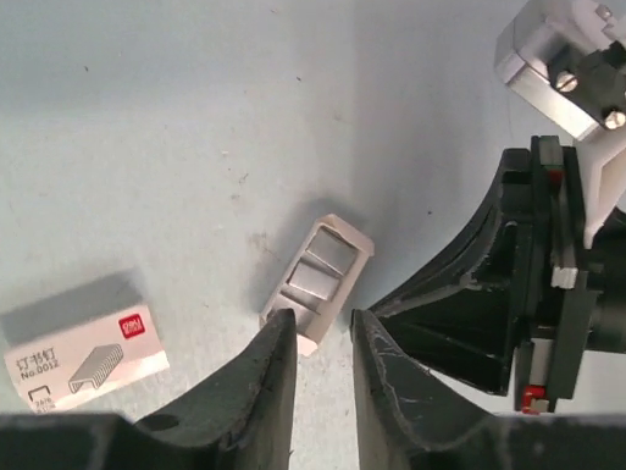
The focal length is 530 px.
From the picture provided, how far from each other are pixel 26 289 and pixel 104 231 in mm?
37

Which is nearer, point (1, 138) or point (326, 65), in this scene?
point (1, 138)

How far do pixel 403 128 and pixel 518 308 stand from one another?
0.116 metres

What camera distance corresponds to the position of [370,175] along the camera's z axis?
268 mm

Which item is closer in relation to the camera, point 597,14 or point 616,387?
point 597,14

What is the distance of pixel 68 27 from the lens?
0.649 feet

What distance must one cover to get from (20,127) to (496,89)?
0.236 metres

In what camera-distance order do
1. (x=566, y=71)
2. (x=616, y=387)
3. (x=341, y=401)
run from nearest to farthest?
(x=566, y=71) < (x=341, y=401) < (x=616, y=387)

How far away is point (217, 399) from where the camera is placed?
8.3cm

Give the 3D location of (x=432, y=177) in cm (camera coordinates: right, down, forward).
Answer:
(6.6, -3.1, 28.7)

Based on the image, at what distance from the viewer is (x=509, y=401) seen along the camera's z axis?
337mm

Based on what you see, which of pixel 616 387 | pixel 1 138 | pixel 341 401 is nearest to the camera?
pixel 1 138

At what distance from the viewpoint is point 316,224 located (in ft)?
0.842

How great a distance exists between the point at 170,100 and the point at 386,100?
0.106 m

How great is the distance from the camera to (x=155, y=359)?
21.2 centimetres

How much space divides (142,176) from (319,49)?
98mm

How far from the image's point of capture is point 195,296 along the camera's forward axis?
23.9cm

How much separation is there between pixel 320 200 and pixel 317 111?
42 millimetres

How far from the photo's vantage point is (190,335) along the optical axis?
0.791ft

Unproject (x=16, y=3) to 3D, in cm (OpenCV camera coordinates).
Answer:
(-10.4, -8.1, 19.0)

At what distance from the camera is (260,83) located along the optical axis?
23.4cm

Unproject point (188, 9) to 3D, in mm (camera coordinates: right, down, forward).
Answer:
(-50, -90, 215)

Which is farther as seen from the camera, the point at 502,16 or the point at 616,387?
the point at 616,387
